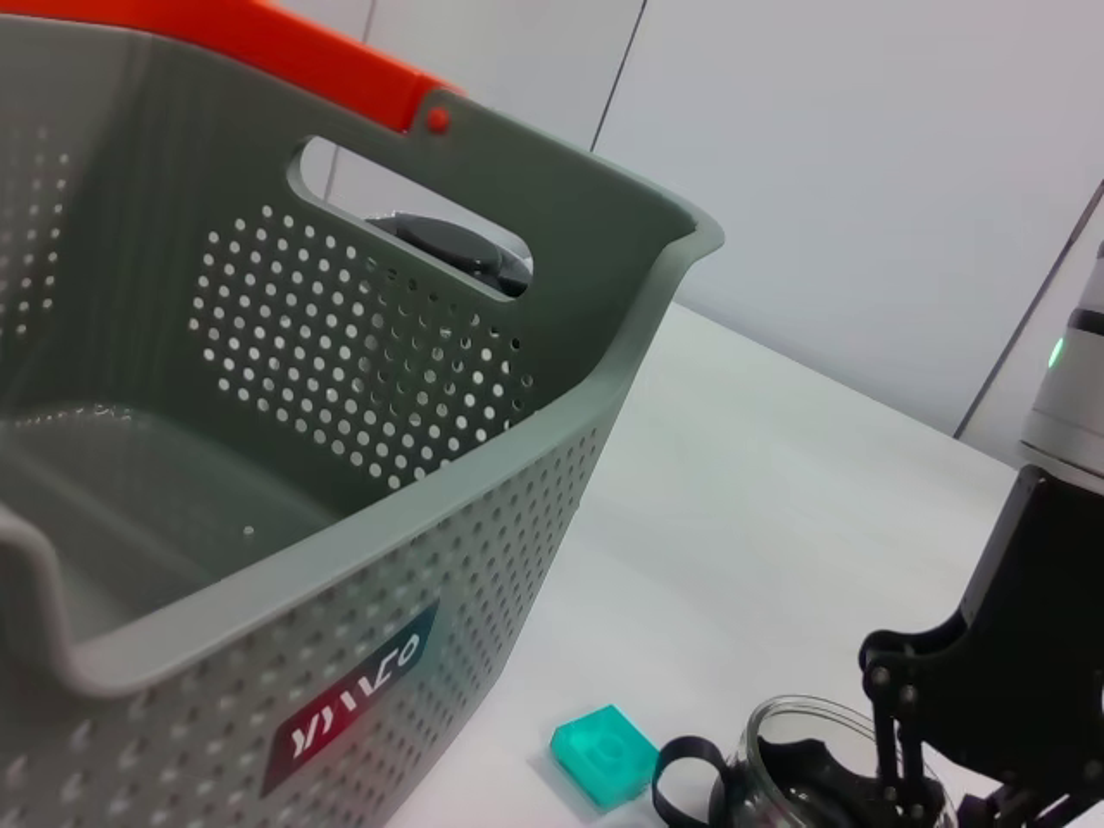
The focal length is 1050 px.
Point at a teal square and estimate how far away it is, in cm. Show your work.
Position in the image: (599, 749)
Endpoints: (573, 721), (639, 791)
Size in the image = sqrt((639 - 573)**2 + (791 - 721)**2) = 96 px
True size ~ 3.4 cm
Distance = focal length * true size / size in the image = 1050 * 3.4 / 96 = 37.2 cm
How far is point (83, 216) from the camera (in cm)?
42.3
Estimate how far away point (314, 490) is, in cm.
45.8
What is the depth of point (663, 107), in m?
0.893
